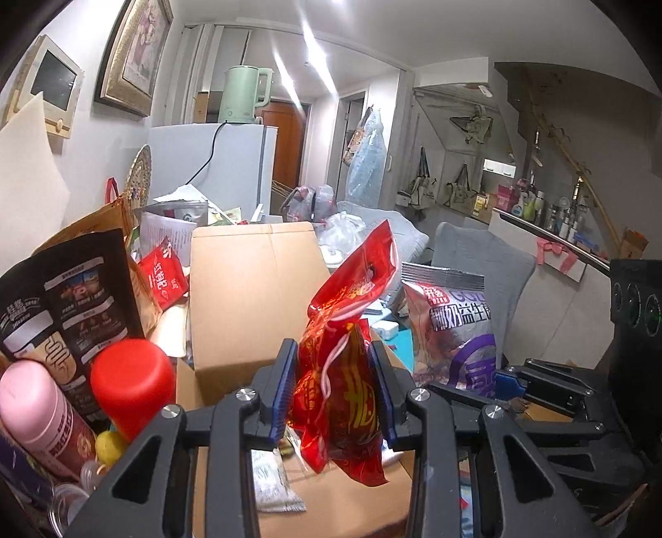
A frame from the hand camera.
additional distance the open cardboard box near x=248, y=290 beyond the red-capped can near x=133, y=380 ... 191 mm
the white packet near x=268, y=480 range from camera ... 200 mm
shallower of the spot at x=233, y=112 and the spot at x=303, y=138 ... The spot at x=233, y=112
range to the spot at x=332, y=156 ... 2842 mm
real distance the spot at x=485, y=92 to the white packet near x=268, y=480 ... 2600 mm
camera range to the spot at x=322, y=433 ... 87 mm
larger camera distance the spot at x=175, y=102 or the spot at x=485, y=92 ... The spot at x=485, y=92
estimated depth of the spot at x=195, y=304 ... 315 mm
